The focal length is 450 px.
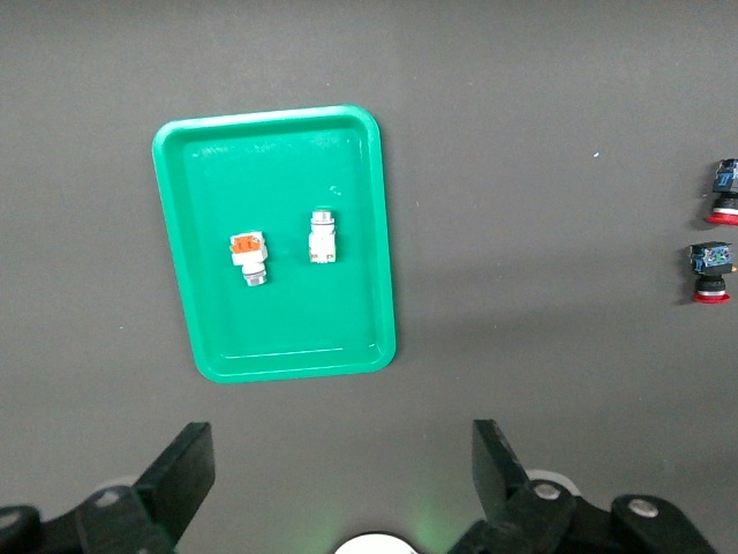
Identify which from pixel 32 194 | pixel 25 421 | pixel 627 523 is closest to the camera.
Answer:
pixel 627 523

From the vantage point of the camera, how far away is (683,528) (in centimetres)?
9.2

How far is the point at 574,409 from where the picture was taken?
25.13 inches

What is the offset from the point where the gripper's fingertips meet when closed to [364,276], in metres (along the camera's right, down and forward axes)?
(0.001, -0.069, 0.416)

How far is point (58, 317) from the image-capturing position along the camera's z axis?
591 millimetres

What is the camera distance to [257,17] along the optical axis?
0.501m

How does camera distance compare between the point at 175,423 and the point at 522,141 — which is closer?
the point at 522,141

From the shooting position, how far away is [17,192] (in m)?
0.547

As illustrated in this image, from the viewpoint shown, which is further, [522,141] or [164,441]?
[164,441]

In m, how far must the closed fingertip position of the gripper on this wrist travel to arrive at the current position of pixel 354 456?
0.528

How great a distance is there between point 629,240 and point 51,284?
754 mm

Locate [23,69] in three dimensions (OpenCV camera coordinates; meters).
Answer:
(-0.402, -0.244, 0.511)

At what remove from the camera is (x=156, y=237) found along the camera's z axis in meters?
0.565

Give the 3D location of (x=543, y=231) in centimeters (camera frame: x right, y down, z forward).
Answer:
(21.9, -6.5, 57.0)

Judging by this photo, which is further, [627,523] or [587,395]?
[587,395]

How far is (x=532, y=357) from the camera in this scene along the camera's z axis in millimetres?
616

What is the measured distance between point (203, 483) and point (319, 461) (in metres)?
0.550

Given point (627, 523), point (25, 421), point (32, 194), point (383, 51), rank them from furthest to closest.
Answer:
point (25, 421), point (32, 194), point (383, 51), point (627, 523)

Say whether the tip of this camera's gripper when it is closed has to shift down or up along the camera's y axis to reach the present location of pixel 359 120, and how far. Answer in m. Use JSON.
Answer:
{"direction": "up", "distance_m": 0.245}

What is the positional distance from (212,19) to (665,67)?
52.8cm

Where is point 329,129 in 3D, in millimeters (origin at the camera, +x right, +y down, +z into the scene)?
(-51, -181, 531)

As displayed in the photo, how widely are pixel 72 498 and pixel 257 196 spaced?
54.4 centimetres

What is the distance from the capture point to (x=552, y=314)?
0.600 metres

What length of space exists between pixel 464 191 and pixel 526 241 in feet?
0.346

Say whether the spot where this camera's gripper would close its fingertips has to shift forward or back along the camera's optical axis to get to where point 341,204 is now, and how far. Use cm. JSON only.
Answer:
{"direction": "forward", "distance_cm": 39.2}

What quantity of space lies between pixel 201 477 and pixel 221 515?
640 millimetres

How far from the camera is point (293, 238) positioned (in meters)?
0.567
